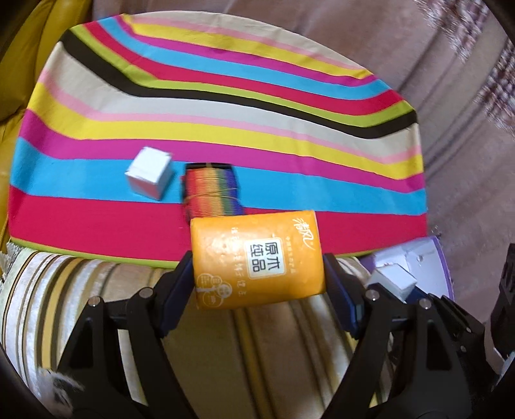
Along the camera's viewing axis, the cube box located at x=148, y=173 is 0.175 metres out.
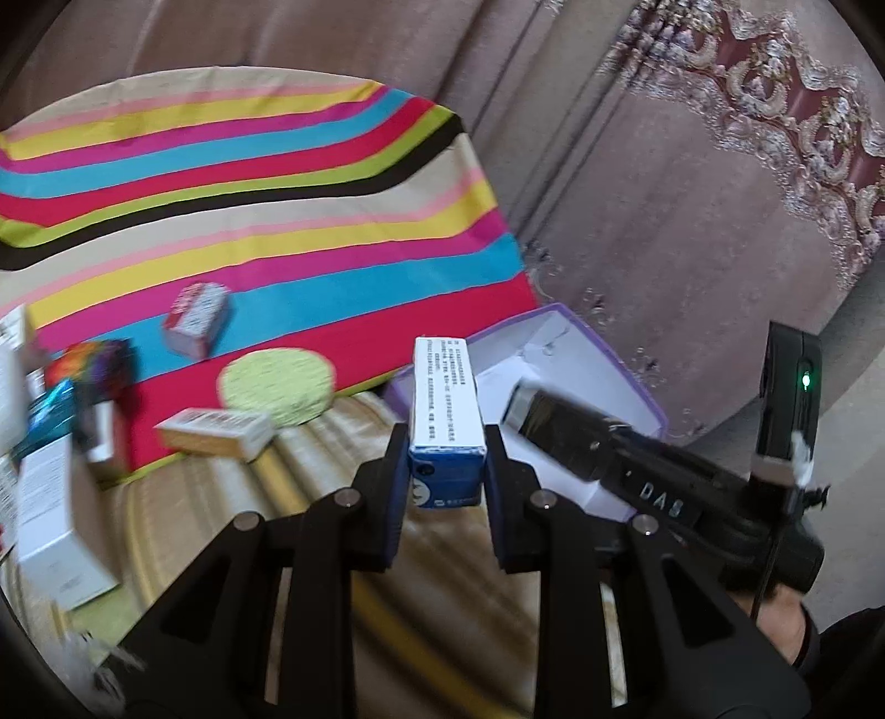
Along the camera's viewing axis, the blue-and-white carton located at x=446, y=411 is 0.120 metres out.
